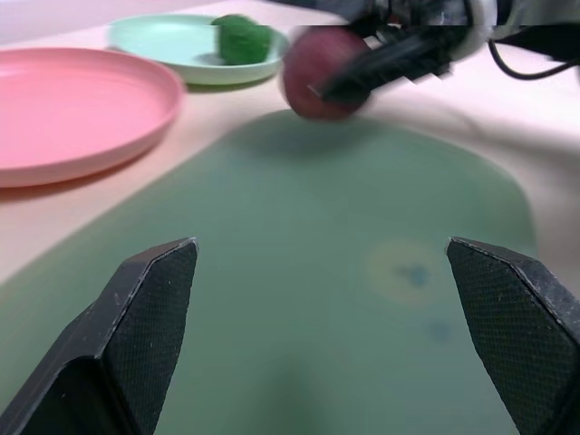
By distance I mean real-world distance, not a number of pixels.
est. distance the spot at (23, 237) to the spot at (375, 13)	24.7 cm
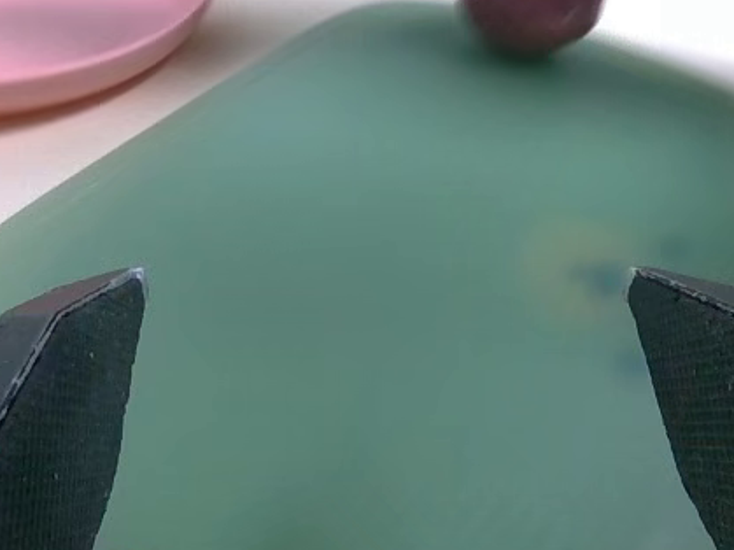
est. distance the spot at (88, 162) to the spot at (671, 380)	20.0 cm
